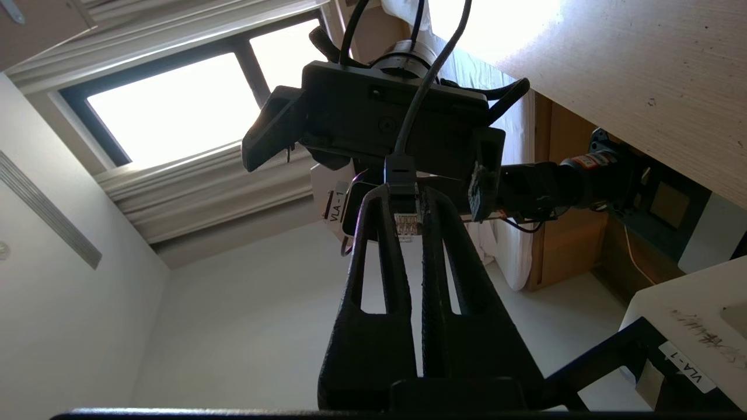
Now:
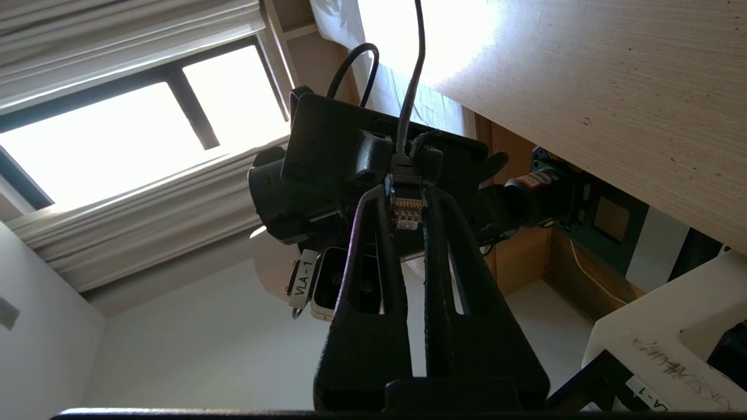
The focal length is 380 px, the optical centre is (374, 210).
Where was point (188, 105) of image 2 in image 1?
[253, 75]
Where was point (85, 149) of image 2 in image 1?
[160, 113]
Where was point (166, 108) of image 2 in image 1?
[231, 78]
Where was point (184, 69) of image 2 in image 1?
[251, 40]
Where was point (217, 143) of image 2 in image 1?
hidden
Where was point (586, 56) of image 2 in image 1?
[658, 34]
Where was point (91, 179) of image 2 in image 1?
[163, 141]
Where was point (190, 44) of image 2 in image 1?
[258, 16]
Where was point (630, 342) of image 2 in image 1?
[669, 312]
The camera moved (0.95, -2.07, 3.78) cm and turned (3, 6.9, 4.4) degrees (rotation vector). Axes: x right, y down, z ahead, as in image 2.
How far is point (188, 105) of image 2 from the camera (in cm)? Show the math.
Same point in image 1: (253, 75)
Lens distortion: small
Corrected for the turn = (253, 75) rotated by (-3, -6.9, -4.4) degrees = (193, 103)
Disparity in x = 193 - 188 = 5 px, too small to triangulate
Depth by eye ≈ 219.4 cm
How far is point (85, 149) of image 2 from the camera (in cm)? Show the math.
Same point in image 1: (160, 113)
Lens distortion: small
Corrected for the turn = (160, 113) rotated by (-3, -6.9, -4.4) degrees = (91, 147)
Disparity in x = 91 - 85 = 6 px, too small to triangulate
Depth by eye ≈ 213.6 cm
